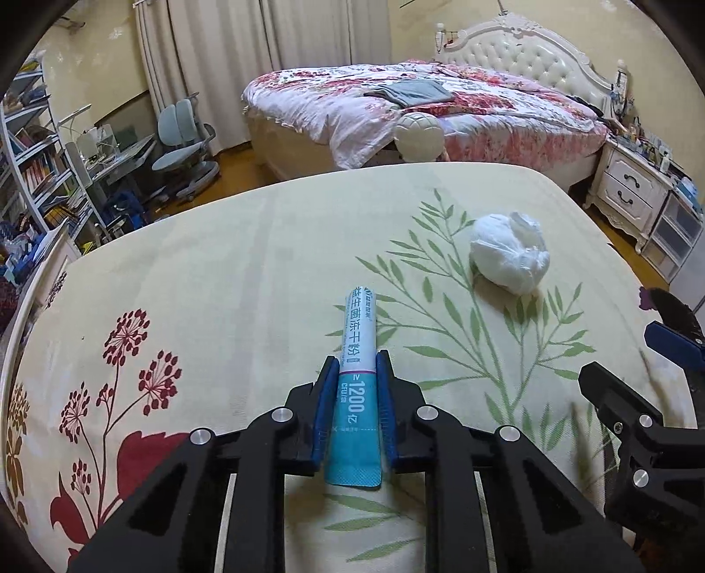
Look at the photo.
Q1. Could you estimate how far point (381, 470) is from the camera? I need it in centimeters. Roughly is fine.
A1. 9 cm

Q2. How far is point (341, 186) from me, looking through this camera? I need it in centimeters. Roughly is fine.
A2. 24 cm

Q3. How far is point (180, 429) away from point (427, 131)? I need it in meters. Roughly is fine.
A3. 0.50 m

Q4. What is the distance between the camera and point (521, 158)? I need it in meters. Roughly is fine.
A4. 0.63 m

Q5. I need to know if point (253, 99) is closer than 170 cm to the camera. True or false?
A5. true

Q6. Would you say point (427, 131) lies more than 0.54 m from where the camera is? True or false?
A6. false

